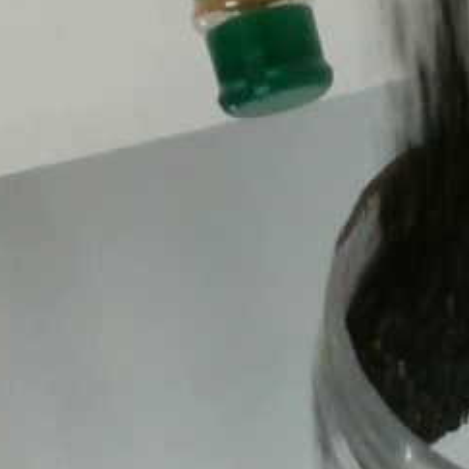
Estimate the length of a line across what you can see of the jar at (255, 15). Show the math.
Physical size ~ 3.4 cm
Endpoints: (198, 30), (309, 2)
Size in the image = sqrt((309 - 198)**2 + (30 - 2)**2) = 114 px
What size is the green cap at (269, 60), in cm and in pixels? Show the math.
Physical size ~ 3.1 cm
Endpoints: (217, 72), (321, 50)
Size in the image = sqrt((321 - 217)**2 + (72 - 50)**2) = 106 px
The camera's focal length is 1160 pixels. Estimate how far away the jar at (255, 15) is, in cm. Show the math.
Distance = focal length * physical size / size in the image = 1160 * 3.4 / 114 = 34.6 cm
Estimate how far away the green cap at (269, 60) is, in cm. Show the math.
Distance = focal length * physical size / size in the image = 1160 * 3.1 / 106 = 33.9 cm
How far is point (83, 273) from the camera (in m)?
1.084
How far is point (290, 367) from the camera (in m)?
1.073
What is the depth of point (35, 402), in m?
1.102
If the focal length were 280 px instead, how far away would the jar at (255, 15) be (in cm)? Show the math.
Distance = focal length * physical size / size in the image = 280 * 3.4 / 114 = 8.4 cm
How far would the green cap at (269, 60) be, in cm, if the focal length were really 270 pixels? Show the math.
Distance = focal length * physical size / size in the image = 270 * 3.1 / 106 = 7.9 cm
